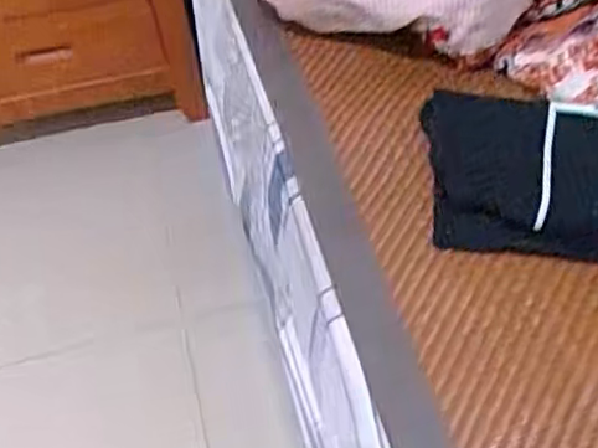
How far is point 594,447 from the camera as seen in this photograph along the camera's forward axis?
530 millimetres

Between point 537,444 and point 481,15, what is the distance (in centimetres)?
38.2

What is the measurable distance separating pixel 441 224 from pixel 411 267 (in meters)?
0.044

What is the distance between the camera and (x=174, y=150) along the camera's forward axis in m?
1.529

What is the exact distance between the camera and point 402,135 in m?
0.730

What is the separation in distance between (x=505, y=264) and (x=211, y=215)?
884mm

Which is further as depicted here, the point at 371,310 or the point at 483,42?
the point at 483,42

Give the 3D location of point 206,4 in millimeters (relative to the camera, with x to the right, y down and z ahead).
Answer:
(-112, -267, 978)

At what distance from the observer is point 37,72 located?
143.5cm

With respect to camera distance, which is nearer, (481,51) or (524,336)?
(524,336)

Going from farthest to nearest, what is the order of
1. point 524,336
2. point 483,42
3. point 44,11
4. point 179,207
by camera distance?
point 179,207 > point 44,11 > point 483,42 > point 524,336

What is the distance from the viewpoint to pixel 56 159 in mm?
1593

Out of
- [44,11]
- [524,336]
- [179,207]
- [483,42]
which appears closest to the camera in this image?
[524,336]

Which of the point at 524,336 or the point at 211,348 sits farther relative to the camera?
the point at 211,348

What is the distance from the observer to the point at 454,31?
718 mm

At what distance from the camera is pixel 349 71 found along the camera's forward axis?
0.814m

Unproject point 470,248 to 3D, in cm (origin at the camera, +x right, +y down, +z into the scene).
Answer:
(13.9, 2.0, 63.6)

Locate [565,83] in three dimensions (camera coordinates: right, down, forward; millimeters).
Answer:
(236, -125, 698)

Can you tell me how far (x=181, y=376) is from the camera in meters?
1.412

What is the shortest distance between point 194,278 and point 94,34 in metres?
0.463

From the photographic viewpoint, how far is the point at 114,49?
1406 mm

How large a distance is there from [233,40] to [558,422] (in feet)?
1.785

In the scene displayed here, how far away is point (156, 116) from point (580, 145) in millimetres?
993
